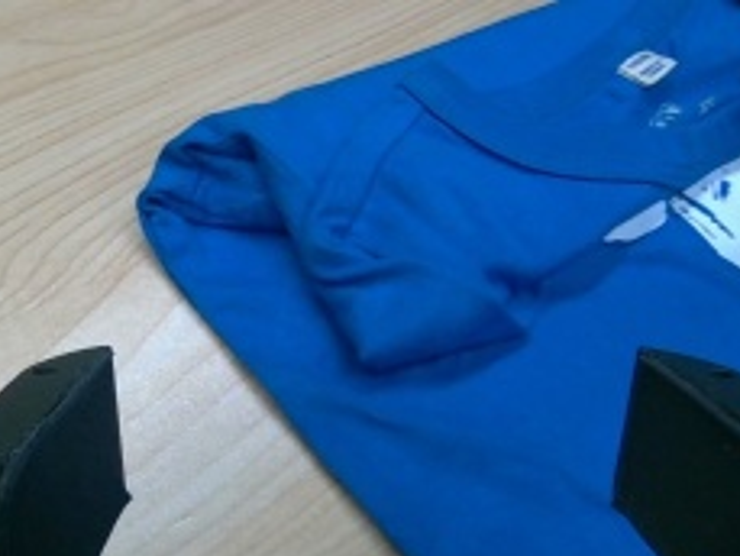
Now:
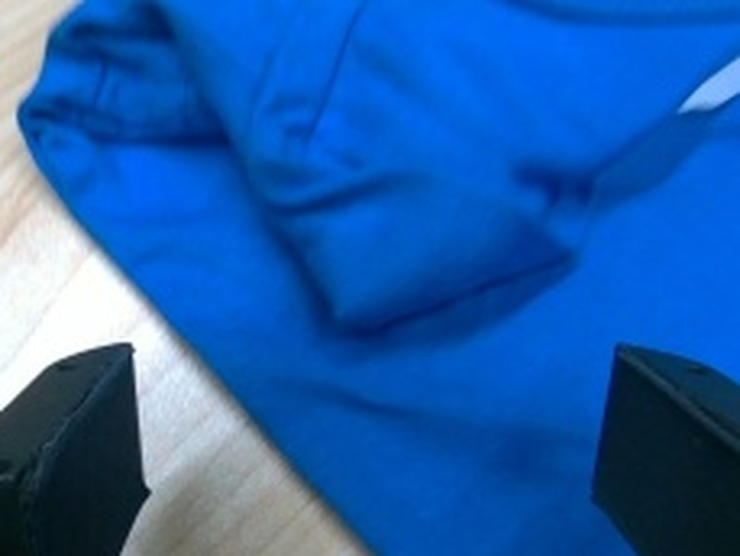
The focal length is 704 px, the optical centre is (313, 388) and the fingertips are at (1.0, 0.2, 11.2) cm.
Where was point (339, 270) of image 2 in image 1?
[363, 326]
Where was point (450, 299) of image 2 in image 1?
[439, 354]
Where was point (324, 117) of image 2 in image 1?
[357, 223]
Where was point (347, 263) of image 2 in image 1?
[369, 321]
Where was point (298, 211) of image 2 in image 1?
[335, 284]
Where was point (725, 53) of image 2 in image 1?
[637, 205]
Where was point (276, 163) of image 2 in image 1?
[321, 250]
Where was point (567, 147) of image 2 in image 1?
[523, 257]
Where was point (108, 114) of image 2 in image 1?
[199, 206]
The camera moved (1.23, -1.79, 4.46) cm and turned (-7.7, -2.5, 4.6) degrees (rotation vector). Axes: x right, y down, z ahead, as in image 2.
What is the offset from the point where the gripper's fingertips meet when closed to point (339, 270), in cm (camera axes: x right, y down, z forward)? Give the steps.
Match in image 1: (363, 326)
Lens distortion: small
With the camera's turn undone = (363, 326) rotated by (7.7, 2.5, -4.6) degrees = (386, 223)
Shift in x = 386 - 339 = 47 px
Pixels from centre = 386 - 313 = 73 px
Depth = (focal length × move right - pixels from centre × move ahead) / shift = (704 × 1.23 - 73 × 4.46) / 47 = (865.92 - 325.58) / 47 = 540.34 / 47 = 11.5 cm
Right of the camera = (x - centre x) × depth / focal length = (339 - 313) × 11.5 / 704 = 0.4 cm
Down from the camera = (y - centre y) × depth / focal length = (270 - 388) × 11.5 / 704 = -1.9 cm
Offset = (right, down, depth) - fingertips = (0.4, -1.9, 11.5) - (1.0, 0.2, 11.2) = (-0.6, -2.1, 0.3) cm
Between the fingers? no
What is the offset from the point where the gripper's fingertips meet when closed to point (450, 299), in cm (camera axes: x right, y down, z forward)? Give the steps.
Match in image 1: (439, 354)
Lens distortion: small
With the camera's turn undone = (439, 354) rotated by (7.7, 2.5, -4.6) degrees = (466, 246)
Shift in y = 246 - 299 = -53 px
Pixels from centre = 246 - 388 = -142 px
Depth = (focal length × move down - pixels from centre × move ahead) / shift = (704 × (-1.79) - (-142) × 4.46) / (-53) = (-1260.16 - (-633.32)) / (-53) = -626.84 / (-53) = 11.8 cm
Right of the camera = (x - centre x) × depth / focal length = (450 - 313) × 11.8 / 704 = 2.3 cm
Down from the camera = (y - centre y) × depth / focal length = (299 - 388) × 11.8 / 704 = -1.5 cm
Offset = (right, down, depth) - fingertips = (2.3, -1.5, 11.8) - (1.0, 0.2, 11.2) = (1.3, -1.7, 0.6) cm
Between the fingers? maybe
